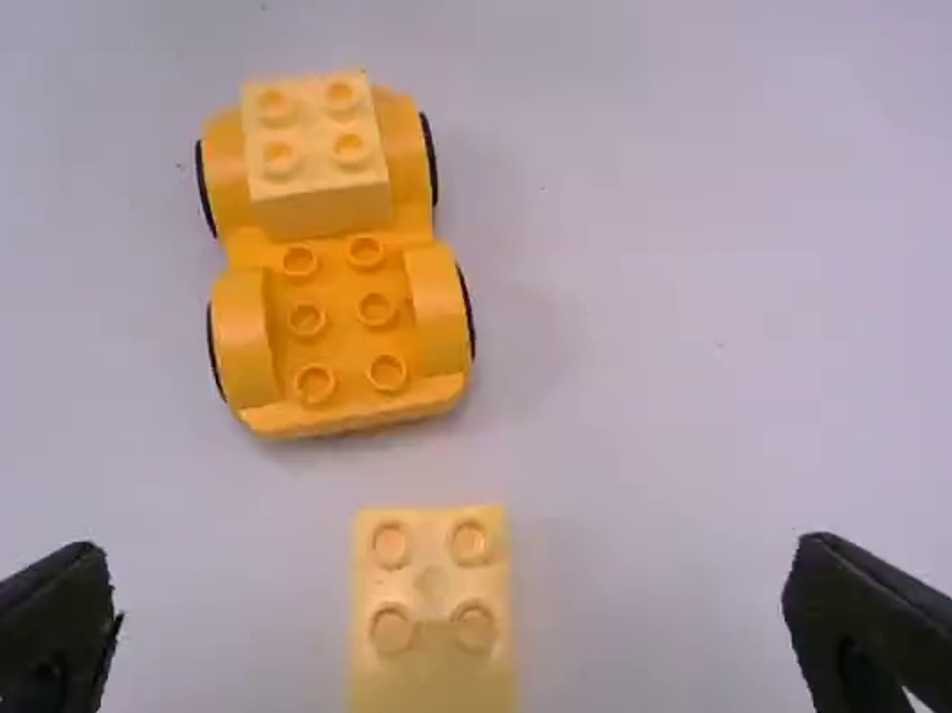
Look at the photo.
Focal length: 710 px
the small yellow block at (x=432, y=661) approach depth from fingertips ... 2.2 cm
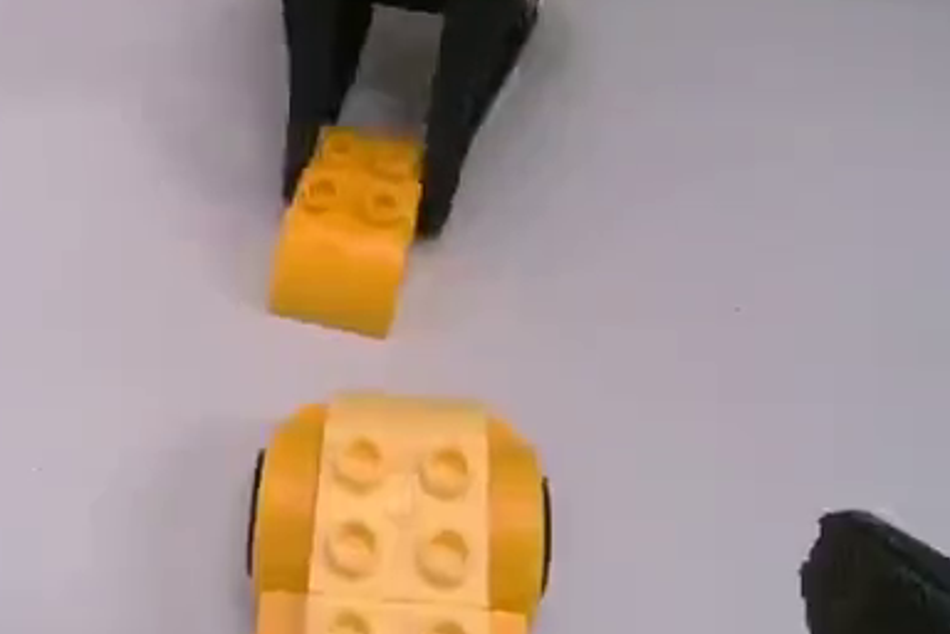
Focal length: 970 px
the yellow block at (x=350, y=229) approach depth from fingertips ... 14.5 cm
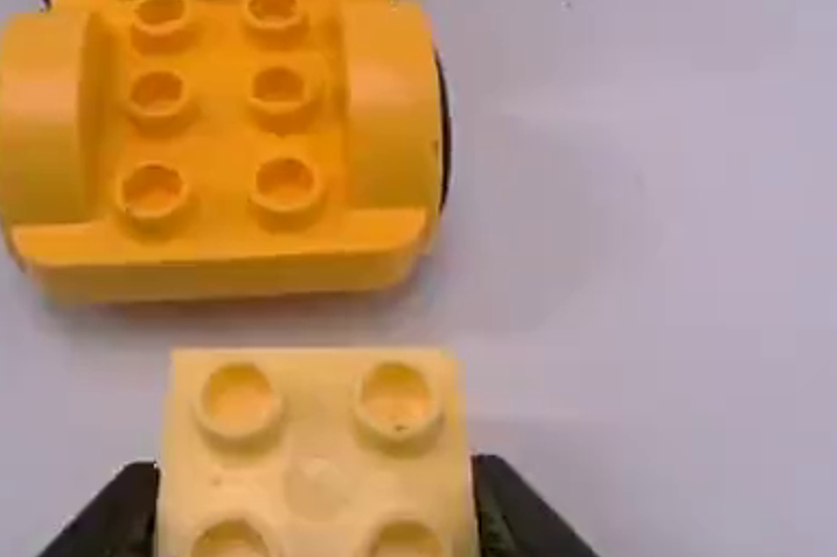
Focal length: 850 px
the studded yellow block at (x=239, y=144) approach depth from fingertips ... 3.3 cm
